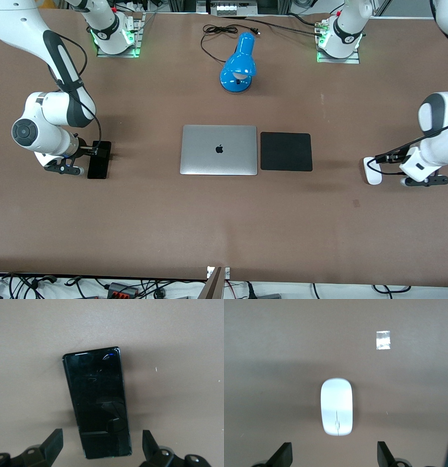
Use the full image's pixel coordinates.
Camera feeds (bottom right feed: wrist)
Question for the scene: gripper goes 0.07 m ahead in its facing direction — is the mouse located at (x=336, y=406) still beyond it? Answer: yes
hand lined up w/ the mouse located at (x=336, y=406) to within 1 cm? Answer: no
